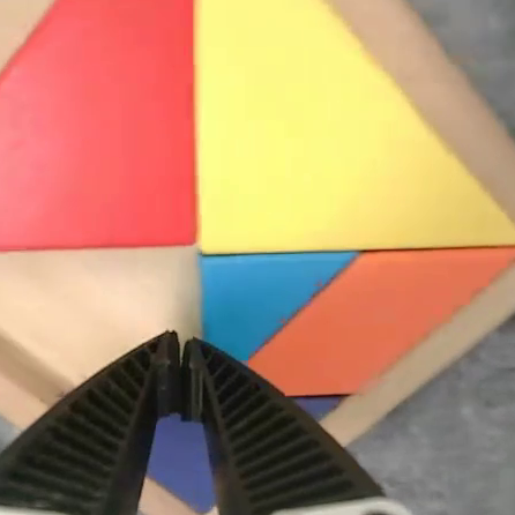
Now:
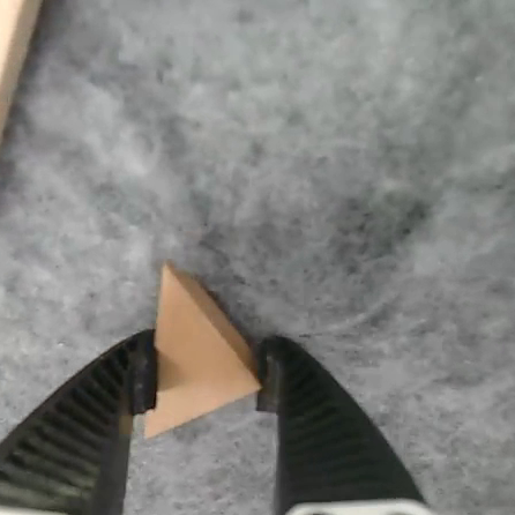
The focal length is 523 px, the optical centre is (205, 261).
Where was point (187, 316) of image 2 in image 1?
out of view
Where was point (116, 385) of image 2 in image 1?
on the gripper
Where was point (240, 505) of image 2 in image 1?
out of view
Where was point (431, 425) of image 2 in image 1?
out of view
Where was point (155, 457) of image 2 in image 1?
out of view
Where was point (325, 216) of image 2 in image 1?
out of view
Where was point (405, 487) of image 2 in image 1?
on the gripper
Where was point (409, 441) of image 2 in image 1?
out of view
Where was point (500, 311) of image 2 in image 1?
out of view
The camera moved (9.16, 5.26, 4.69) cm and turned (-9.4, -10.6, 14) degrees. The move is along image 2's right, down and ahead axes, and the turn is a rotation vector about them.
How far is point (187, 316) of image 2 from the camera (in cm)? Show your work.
In image 1: out of view, so can't triangulate
Estimated depth ≈ 10.7 cm
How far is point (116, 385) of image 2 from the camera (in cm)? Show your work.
In image 1: it moves with the camera, so can't triangulate
Estimated depth ≈ 10.4 cm
